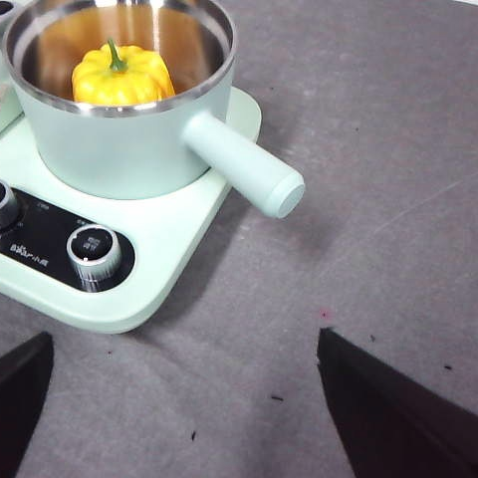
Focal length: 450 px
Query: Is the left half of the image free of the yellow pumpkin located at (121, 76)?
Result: no
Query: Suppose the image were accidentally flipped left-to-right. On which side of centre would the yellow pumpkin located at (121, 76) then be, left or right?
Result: right
